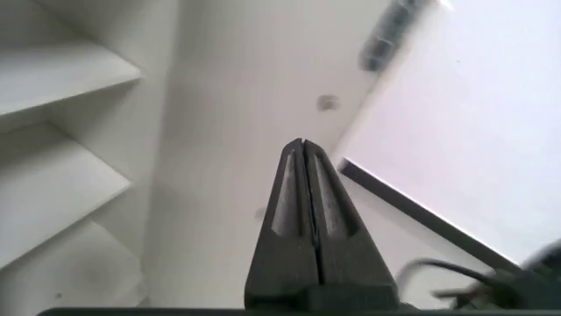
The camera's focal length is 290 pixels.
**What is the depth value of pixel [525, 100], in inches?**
17.3

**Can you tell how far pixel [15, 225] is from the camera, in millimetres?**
311

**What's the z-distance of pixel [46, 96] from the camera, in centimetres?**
27.8

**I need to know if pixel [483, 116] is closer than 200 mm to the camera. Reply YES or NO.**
NO

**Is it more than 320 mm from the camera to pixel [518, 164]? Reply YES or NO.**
YES

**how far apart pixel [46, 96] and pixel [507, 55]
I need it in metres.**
0.599

